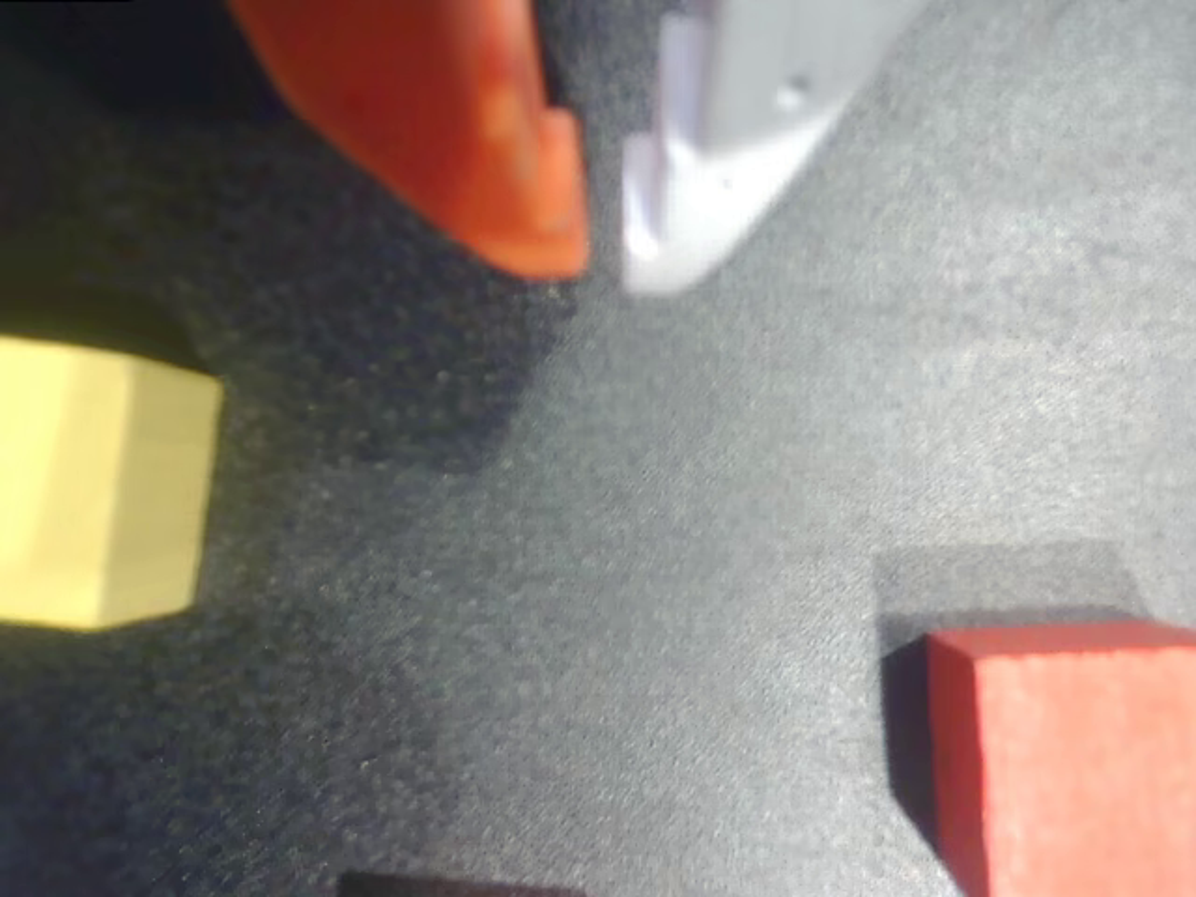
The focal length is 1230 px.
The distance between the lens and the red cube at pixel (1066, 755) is 12.8 cm.
